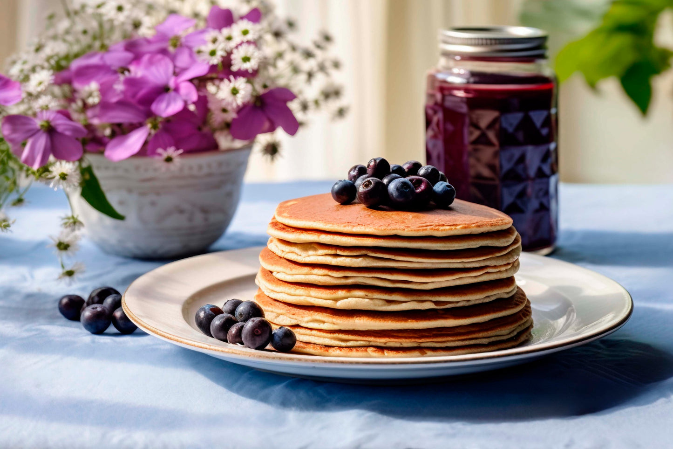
physical length of the glass jar ... 15.2 cm
the glass jar - width ... 8.8 cm
nearer to lens (the glass jar / the pancake @ [386, 318]) ... the pancake
the white ceramic vase camera depth ... 73.2 cm
longest side of the pancake @ [386, 318] ... 13.1 cm
